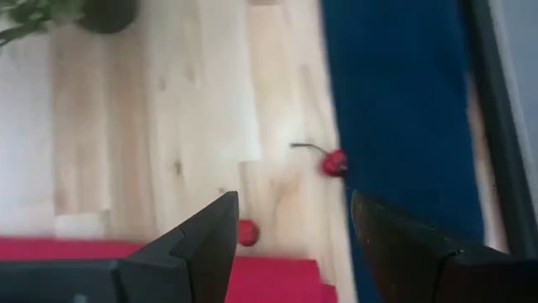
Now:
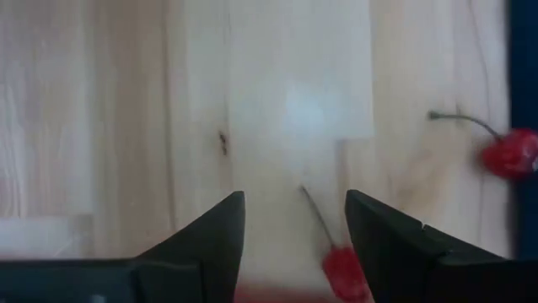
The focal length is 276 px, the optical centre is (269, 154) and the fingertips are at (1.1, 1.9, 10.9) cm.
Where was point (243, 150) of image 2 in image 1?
[189, 171]
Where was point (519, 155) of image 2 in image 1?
[335, 162]
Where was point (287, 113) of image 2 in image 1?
[212, 149]
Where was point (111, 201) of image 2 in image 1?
[120, 202]
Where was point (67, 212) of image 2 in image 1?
[97, 209]
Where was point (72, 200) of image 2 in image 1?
[99, 203]
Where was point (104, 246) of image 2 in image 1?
[116, 227]
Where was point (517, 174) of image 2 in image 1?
[335, 172]
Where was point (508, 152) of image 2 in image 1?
[330, 161]
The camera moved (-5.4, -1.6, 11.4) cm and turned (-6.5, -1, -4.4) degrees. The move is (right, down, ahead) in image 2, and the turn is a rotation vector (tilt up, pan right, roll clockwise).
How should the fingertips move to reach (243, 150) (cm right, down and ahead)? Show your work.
In image 1: (189, 171)
Lens distortion: small
Without the rotation = (189, 171) rotated by (6.5, 1, 4.4) degrees = (194, 134)
Disparity in x = 194 - 243 = -49 px
Pixels from centre = 194 - 269 = -75 px
Depth = (focal length * move right - pixels from centre * move ahead) / disparity = (276 * (-5.4) - (-75) * 11.4) / (-49) = (-1490.4 - (-855)) / (-49) = -635.4 / (-49) = 13.0 cm
Right of the camera = (x - centre x) * depth / focal length = (243 - 269) * 13.0 / 276 = -1.2 cm
Down from the camera = (y - centre y) * depth / focal length = (150 - 154) * 13.0 / 276 = -0.2 cm
Offset = (right, down, depth) - fingertips = (-1.2, -0.2, 13.0) - (1.1, 1.9, 10.9) = (-2.3, -2.1, 2.1) cm
Is that point where the fingertips would close? no
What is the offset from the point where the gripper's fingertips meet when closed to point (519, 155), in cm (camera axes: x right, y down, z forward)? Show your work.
In image 1: (335, 162)
Lens distortion: small
Without the rotation = (335, 162) rotated by (6.5, 1, 4.4) degrees = (341, 136)
Disparity in x = 341 - 519 = -178 px
Pixels from centre = 341 - 269 = 72 px
Depth = (focal length * move right - pixels from centre * move ahead) / disparity = (276 * (-5.4) - 72 * 11.4) / (-178) = (-1490.4 - 820.8) / (-178) = -2311.2 / (-178) = 13.0 cm
Right of the camera ≈ 12.0 cm
Down from the camera ≈ 0.1 cm
Offset = (right, down, depth) - fingertips = (12.0, 0.1, 13.0) - (1.1, 1.9, 10.9) = (10.9, -1.8, 2.1) cm
Is that point where the fingertips would close? no
